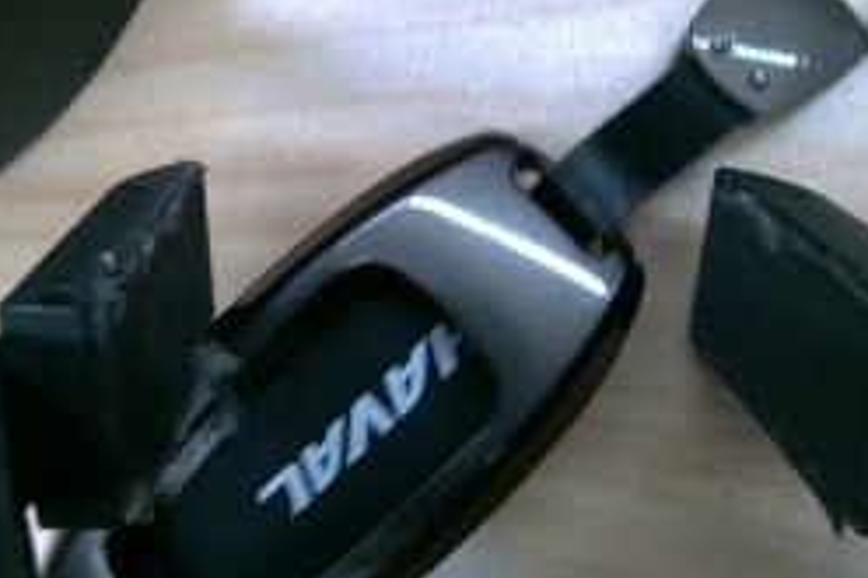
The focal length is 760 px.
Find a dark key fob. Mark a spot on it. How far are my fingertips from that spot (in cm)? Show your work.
Where the fingertips would meet: pixel (451, 233), depth ≈ 11.2 cm
Dark key fob: pixel (425, 338), depth ≈ 9.2 cm
Ahead = object depth − fingertip depth = 9.2 − 11.2 = -2.0 cm
Right of the fingertips ≈ -0.5 cm
Down from the fingertips ≈ 1.1 cm
Distance = √(ahead² + right² + down²) = √((-2.0)² + (-0.5)² + 1.1²) = 2.3 cm
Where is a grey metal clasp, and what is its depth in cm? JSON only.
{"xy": [775, 40], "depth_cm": 10.2}
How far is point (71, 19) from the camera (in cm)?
11.3
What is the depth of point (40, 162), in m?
0.124
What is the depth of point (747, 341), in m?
0.081
